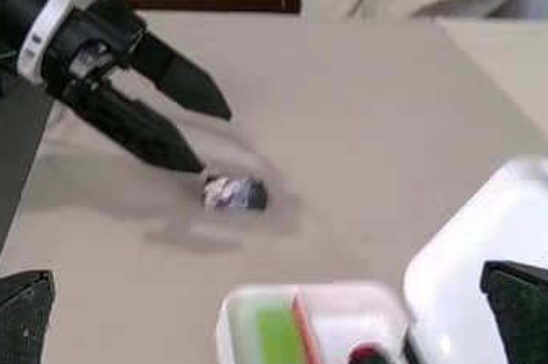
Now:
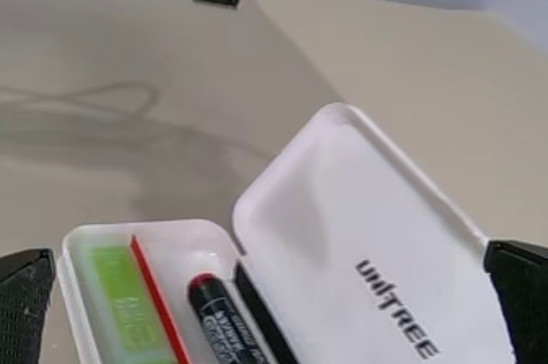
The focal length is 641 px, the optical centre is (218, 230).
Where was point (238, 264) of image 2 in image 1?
[407, 333]
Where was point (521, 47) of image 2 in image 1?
out of view
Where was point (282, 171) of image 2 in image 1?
[457, 232]
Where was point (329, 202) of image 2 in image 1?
hidden
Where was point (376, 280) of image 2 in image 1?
out of view
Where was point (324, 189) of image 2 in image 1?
[506, 255]
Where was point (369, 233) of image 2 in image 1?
out of view
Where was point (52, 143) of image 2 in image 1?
[225, 198]
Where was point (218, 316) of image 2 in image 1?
out of view
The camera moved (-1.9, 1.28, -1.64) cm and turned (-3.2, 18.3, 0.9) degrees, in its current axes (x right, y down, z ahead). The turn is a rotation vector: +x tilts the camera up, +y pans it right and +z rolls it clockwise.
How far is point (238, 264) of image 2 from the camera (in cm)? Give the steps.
Match in image 1: (407, 333)
Lens distortion: small
Corrected for the turn = (407, 333) rotated by (3.2, -18.3, -0.9) degrees = (198, 292)
Shift in x = 198 − 238 = -40 px
Pixels from centre = 198 − 218 = -20 px
Depth = (focal length × move right − pixels from centre × move ahead) ÷ shift = (641 × (-1.9) − (-20) × (-1.64)) ÷ (-40) = (-1217.9 − 32.8) ÷ (-40) = -1250.7 ÷ (-40) = 31.3 cm
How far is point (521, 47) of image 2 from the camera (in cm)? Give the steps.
Match in image 1: out of view, so can't triangulate
Depth by eye ≈ 77.5 cm
